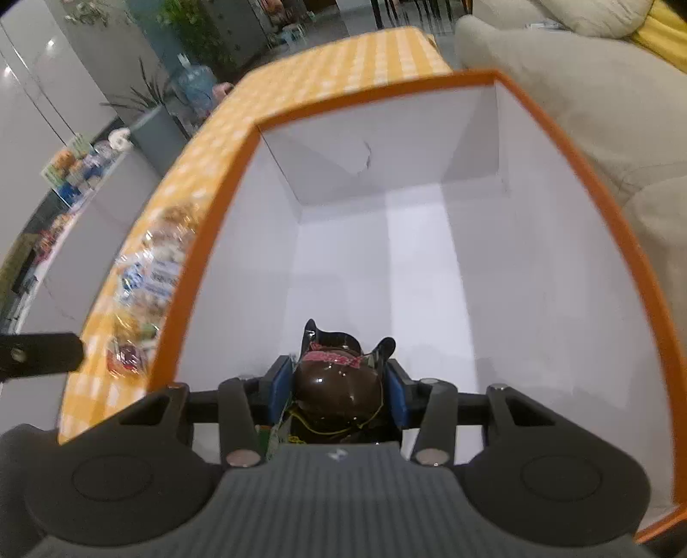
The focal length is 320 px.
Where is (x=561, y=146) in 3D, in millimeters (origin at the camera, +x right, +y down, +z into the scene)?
(118, -75, 128)

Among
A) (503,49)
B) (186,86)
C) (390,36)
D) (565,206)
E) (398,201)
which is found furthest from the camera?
(186,86)

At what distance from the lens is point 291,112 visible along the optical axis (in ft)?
0.773

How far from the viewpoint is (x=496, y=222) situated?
242 mm

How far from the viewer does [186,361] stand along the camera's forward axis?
0.146 m

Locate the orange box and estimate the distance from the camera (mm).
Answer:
(571,146), 118 mm

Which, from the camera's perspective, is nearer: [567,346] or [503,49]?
[567,346]

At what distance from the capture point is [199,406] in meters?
0.082

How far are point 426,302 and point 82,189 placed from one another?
182.1 cm

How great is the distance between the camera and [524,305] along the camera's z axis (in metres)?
0.197

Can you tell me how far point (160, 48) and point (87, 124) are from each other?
1.049 metres

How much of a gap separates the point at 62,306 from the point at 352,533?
61.54 inches

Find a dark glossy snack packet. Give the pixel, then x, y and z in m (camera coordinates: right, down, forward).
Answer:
(338, 386), at (0.000, 0.035, 0.111)

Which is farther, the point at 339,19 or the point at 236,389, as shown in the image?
the point at 339,19

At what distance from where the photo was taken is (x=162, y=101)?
163.6 centimetres

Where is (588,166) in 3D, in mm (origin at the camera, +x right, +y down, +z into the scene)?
(116, -57, 108)

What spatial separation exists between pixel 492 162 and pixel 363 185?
0.410ft

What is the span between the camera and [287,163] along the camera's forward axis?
27.7cm

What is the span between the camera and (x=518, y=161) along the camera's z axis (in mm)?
202
